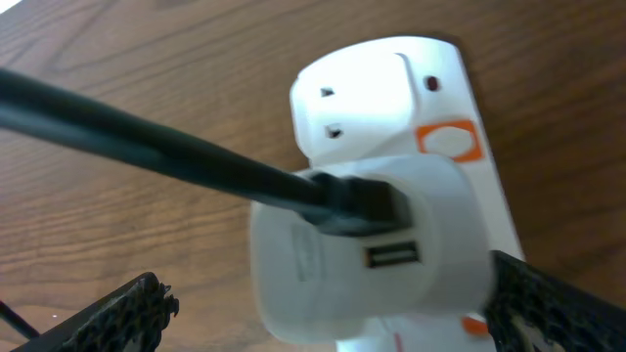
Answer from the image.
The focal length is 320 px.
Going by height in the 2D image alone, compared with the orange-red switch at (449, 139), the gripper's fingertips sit lower.
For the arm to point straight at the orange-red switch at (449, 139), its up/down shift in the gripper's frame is 36 mm up.
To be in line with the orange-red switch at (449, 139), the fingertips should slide 49 mm right.
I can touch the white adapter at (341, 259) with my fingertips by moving 8 mm right, 17 mm up and 6 mm back.
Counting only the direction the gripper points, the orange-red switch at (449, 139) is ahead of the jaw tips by 36 mm.
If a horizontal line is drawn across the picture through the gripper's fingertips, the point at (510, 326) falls below it.
